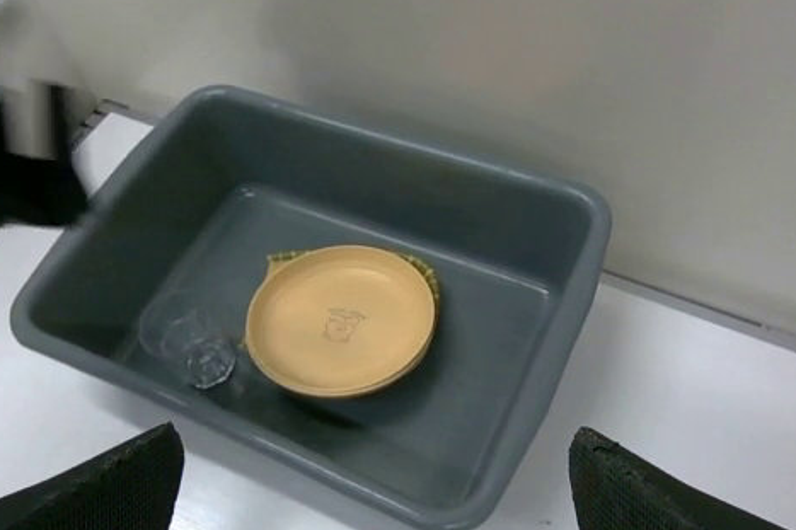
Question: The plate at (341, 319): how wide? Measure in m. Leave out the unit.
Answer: 0.201

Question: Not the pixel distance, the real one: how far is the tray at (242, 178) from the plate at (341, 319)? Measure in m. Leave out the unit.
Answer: 0.268

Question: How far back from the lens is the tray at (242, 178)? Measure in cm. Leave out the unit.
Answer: 85.9

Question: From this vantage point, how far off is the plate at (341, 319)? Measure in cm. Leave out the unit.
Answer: 72.8

